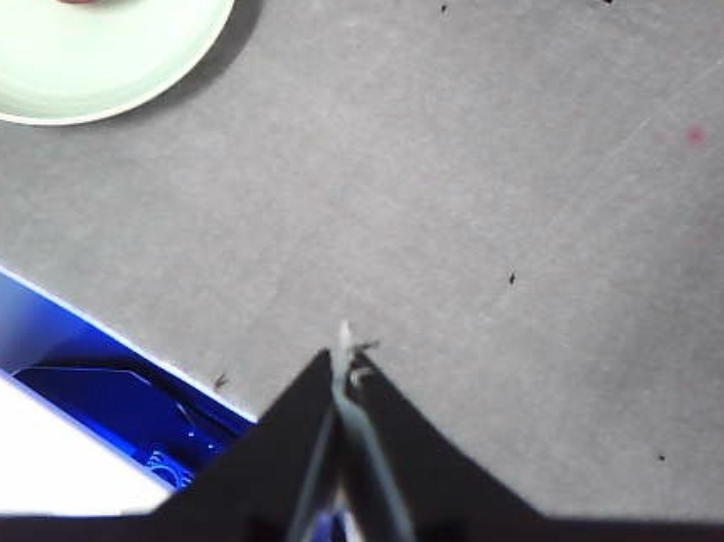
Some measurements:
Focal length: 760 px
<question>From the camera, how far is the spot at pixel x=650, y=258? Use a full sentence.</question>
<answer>In this image, the depth of the spot at pixel x=650, y=258 is roughly 0.411 m.</answer>
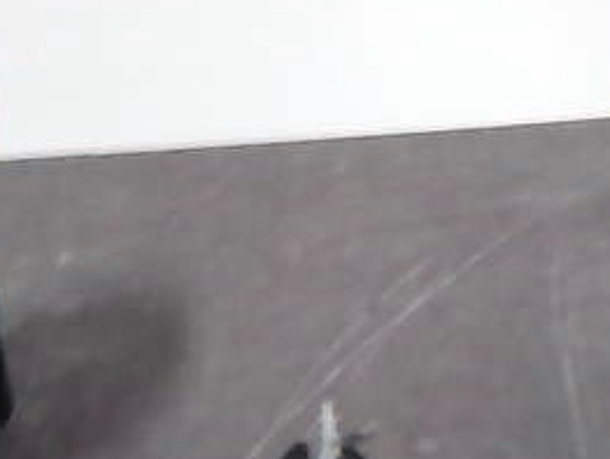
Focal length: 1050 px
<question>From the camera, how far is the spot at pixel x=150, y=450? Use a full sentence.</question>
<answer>In this image, the depth of the spot at pixel x=150, y=450 is roughly 0.431 m.</answer>
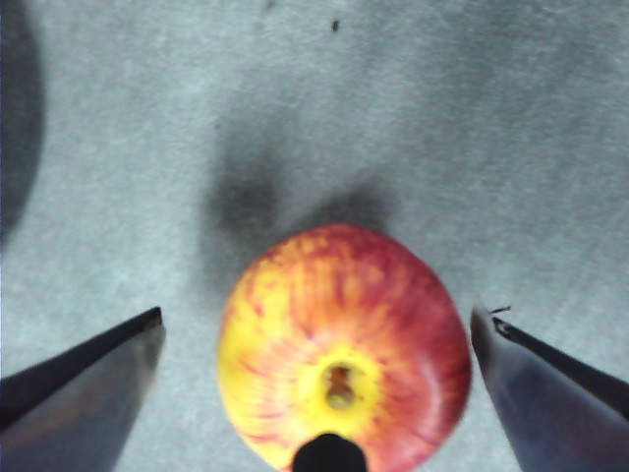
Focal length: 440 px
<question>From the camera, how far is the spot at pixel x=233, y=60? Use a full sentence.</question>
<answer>In this image, the depth of the spot at pixel x=233, y=60 is roughly 0.163 m.</answer>
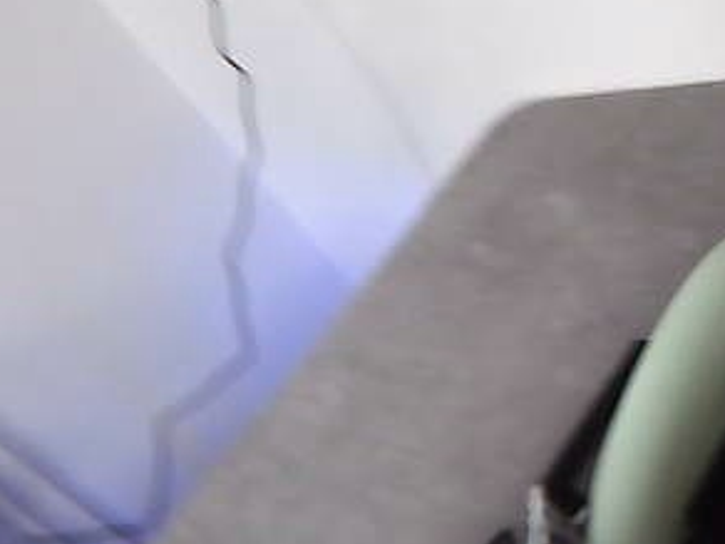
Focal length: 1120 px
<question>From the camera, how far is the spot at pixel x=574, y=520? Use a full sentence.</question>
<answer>In this image, the depth of the spot at pixel x=574, y=520 is roughly 0.647 m.</answer>
